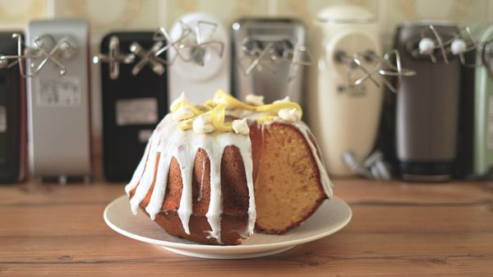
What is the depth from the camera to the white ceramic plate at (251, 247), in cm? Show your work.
Edge pixels: (103, 217), (351, 219)
True span across the view ≈ 30.3 cm
Span in the image = √((351 - 103)² + (219 - 217)²) = 248 px
Focal length ≈ 680 px
Depth = focal length · true span / span in the image = 680 · 30.3 / 248 = 83.1 cm
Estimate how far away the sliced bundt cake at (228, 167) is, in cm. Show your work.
Edge pixels: (124, 187), (333, 187)
True span across the view ≈ 24.8 cm
Span in the image = 333 - 124 = 209 px
Depth = focal length · true span / span in the image = 680 · 24.8 / 209 = 80.7 cm
